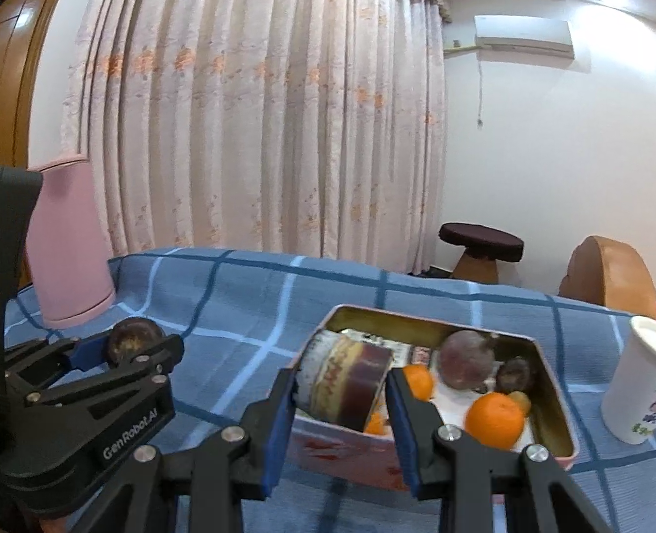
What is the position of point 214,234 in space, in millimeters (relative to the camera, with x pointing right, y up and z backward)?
(-456, 138, -1155)

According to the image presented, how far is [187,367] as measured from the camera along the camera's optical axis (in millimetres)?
253

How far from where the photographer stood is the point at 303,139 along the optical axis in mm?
1289

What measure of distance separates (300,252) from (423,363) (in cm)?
123.4

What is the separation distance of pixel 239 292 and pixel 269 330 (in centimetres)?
6.5

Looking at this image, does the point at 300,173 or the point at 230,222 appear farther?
the point at 300,173

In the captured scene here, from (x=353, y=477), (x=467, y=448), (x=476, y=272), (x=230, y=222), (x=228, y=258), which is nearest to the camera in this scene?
(x=467, y=448)

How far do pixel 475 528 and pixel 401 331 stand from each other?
0.247 meters

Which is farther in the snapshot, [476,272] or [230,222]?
[476,272]

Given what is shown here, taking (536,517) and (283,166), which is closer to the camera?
(536,517)

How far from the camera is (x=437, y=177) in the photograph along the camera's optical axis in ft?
7.295

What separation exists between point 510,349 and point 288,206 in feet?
4.206

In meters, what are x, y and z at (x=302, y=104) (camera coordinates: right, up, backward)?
(-0.120, 0.753, -1.242)

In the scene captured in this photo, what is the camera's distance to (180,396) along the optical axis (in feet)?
0.702

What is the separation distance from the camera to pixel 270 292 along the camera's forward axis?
1.115 ft

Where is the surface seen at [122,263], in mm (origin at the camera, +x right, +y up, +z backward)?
(-341, 16, -415)

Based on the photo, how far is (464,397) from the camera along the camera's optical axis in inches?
8.75

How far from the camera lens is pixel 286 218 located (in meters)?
1.427

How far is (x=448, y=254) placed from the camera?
98.21 inches

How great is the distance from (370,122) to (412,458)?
178.8cm

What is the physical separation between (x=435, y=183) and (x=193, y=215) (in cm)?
185.3

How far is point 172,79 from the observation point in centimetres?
83.3

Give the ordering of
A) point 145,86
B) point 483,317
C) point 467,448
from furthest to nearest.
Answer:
point 145,86, point 483,317, point 467,448
